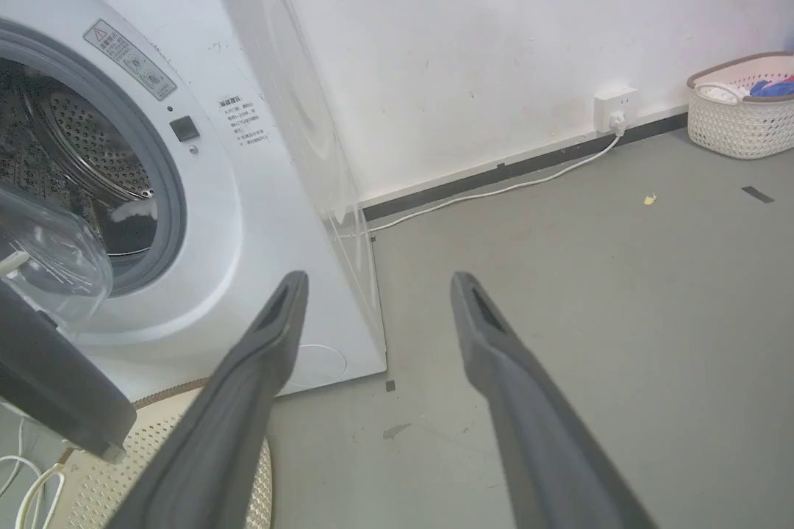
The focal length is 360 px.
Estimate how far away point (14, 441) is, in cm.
79.6
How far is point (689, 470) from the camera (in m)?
0.42
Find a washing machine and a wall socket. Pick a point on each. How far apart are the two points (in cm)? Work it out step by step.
Washing machine: pixel (137, 107), depth ≈ 36.1 cm
Wall socket: pixel (614, 100), depth ≈ 87.6 cm
Offset in the image plane ≈ 87.9 cm
Depth offset = 87.6 − 36.1 = 51.5 cm
Straight-line distance = √(offset in the image plane² + depth offset²) = √(87.9² + 51.5²) = 101.9 cm
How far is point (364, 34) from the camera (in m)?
0.79
